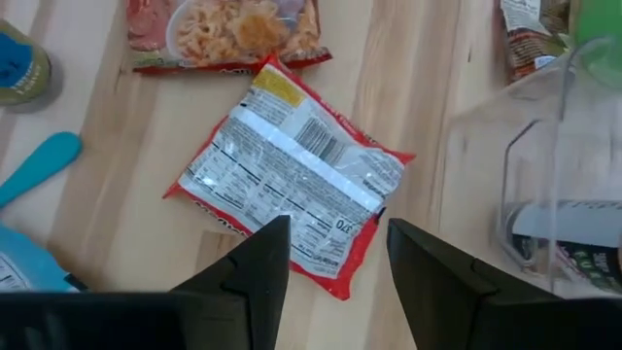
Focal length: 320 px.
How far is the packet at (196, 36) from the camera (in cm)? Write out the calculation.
Actual size ≈ 12.0 cm
Edges: (128, 36), (319, 36)
Size in pixels = 319 − 128 = 191 px
Distance from the camera = focal length × actual size ÷ size in pixels = 320 × 12.0 ÷ 191 = 20.1 cm
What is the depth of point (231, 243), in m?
0.22
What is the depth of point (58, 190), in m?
0.20
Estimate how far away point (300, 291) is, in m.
0.23
